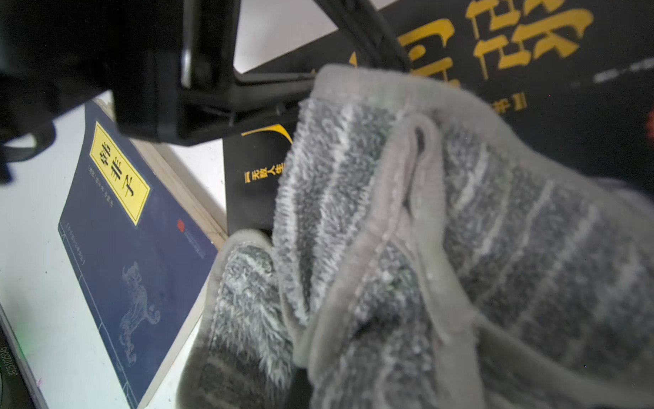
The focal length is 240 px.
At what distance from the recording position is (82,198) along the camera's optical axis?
0.218 metres

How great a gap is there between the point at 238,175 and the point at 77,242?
0.657 ft

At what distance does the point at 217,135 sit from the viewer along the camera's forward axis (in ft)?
0.248

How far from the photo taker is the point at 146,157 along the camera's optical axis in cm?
17.7

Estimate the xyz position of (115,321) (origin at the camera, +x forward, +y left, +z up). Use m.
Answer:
(0.184, 0.165, -0.085)

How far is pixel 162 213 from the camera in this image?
164 millimetres

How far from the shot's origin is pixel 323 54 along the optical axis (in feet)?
0.398

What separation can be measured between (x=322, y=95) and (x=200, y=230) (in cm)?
11.6

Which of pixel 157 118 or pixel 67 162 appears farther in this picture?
pixel 67 162

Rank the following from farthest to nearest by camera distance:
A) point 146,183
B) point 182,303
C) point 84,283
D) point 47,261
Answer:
1. point 47,261
2. point 84,283
3. point 146,183
4. point 182,303

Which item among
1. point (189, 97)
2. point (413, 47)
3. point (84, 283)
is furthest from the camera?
point (84, 283)

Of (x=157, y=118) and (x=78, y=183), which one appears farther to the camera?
(x=78, y=183)

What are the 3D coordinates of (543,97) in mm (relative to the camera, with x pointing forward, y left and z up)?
(86, -77, 35)

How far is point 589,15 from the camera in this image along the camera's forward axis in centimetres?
8.3

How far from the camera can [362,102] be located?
0.231 ft

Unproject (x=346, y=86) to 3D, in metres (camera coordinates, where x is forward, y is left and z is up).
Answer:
(0.073, -0.006, 0.033)

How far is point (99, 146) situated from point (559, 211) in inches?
12.05

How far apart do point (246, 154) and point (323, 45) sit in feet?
0.222

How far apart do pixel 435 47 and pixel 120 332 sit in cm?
26.7

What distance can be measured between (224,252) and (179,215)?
50 mm

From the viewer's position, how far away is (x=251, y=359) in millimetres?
100

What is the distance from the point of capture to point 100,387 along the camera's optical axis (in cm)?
18.8

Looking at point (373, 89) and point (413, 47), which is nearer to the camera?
point (373, 89)
